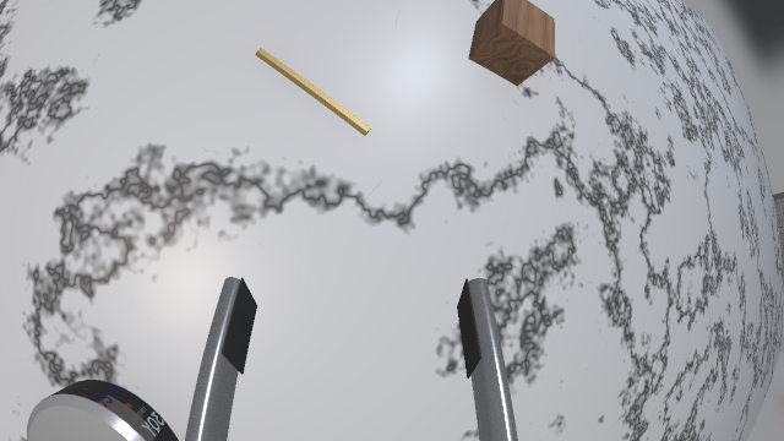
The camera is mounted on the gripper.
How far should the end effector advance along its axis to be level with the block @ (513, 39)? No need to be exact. about 14 centimetres
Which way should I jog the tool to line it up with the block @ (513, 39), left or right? right
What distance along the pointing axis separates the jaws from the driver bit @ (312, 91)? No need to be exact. about 10 centimetres
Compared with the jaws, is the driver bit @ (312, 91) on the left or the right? left
